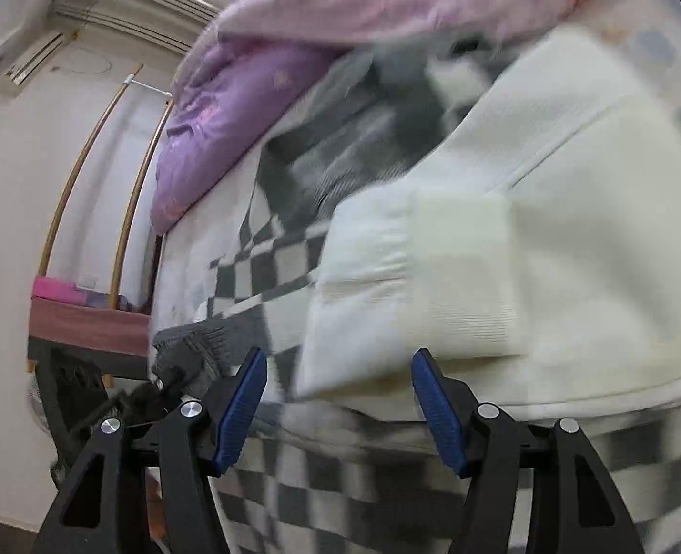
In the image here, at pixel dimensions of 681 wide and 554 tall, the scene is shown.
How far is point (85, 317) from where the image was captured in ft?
3.19

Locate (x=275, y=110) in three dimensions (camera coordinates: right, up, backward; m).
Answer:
(-0.110, 0.288, -0.441)

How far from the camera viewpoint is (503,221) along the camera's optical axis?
149 millimetres

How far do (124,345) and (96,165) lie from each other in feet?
4.25

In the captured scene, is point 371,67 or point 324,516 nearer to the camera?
point 324,516

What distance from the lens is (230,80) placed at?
0.52m

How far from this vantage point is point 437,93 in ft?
0.73

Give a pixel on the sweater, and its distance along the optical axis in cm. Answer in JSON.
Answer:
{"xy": [337, 517], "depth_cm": 19.4}

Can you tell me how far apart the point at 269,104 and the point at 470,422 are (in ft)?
1.71

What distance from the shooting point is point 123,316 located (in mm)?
1148

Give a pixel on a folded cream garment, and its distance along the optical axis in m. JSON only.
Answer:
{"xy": [504, 274], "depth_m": 0.139}

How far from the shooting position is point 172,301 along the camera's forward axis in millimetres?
644

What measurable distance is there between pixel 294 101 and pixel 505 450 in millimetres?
522

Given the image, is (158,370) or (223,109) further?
(223,109)

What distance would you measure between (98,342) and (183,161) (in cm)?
103.9

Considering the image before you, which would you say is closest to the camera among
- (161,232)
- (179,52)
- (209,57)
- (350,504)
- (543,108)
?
(543,108)

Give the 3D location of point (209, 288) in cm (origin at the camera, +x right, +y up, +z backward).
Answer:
(-23.0, -2.0, -48.0)

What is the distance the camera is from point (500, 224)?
0.486 feet

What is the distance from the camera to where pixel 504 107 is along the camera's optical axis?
0.499 feet

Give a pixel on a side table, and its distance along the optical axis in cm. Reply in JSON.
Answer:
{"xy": [89, 327], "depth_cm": 98.3}
